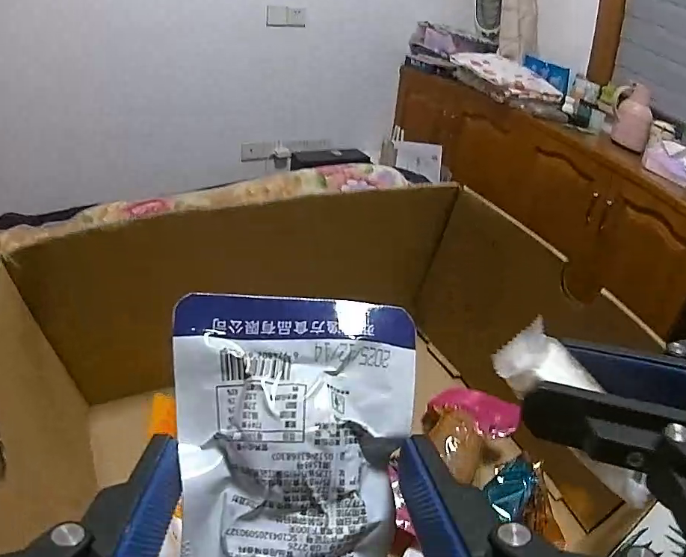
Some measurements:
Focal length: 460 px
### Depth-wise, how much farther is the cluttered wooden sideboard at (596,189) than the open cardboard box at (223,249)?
1047 millimeters

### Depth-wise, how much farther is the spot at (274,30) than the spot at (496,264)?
1382 millimeters

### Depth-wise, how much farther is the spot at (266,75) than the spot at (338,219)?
1499 millimeters

